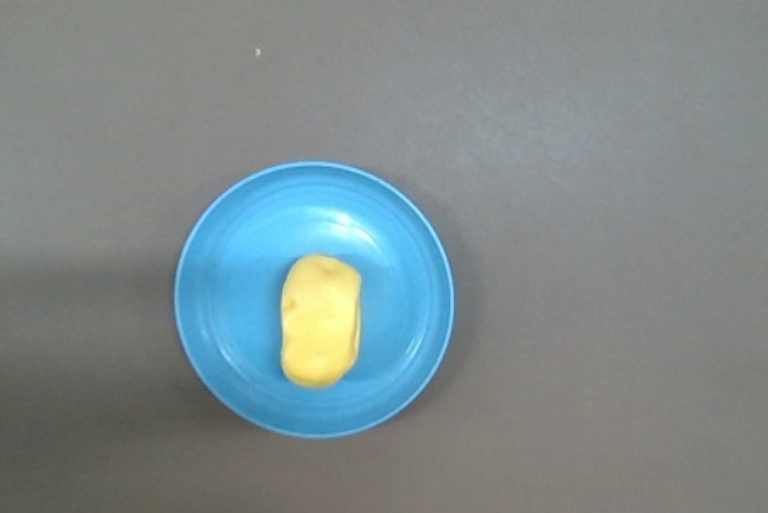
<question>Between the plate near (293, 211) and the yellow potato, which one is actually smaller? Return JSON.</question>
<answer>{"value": "yellow potato"}</answer>
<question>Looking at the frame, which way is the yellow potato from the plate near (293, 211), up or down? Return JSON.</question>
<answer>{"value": "down"}</answer>
